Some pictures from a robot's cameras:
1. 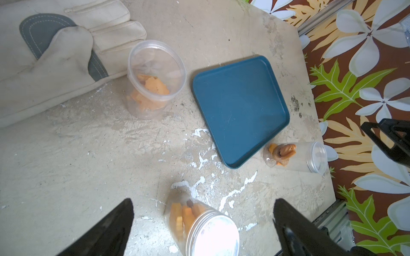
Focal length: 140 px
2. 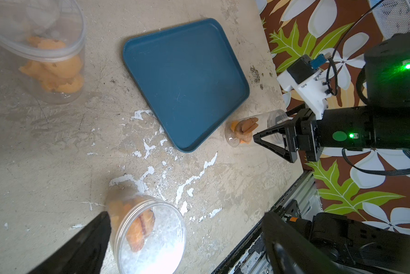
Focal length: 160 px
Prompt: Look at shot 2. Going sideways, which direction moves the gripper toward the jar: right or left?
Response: Left.

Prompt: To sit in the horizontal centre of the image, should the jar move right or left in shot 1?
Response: Left.

